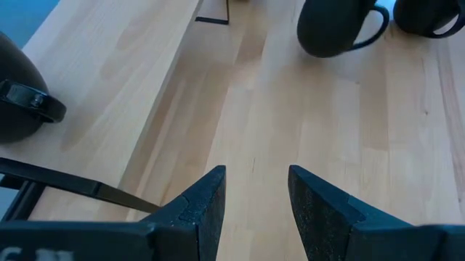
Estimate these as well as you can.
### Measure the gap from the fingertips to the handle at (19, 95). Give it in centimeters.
The straight-line distance between the gripper tips and the handle at (19, 95) is 21.2cm.

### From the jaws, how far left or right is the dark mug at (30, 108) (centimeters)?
For the fingers to line up with the dark mug at (30, 108), the hand should shift 18.3cm left.

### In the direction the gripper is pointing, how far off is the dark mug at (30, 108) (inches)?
To be level with the dark mug at (30, 108), the gripper must still advance 3.7in.

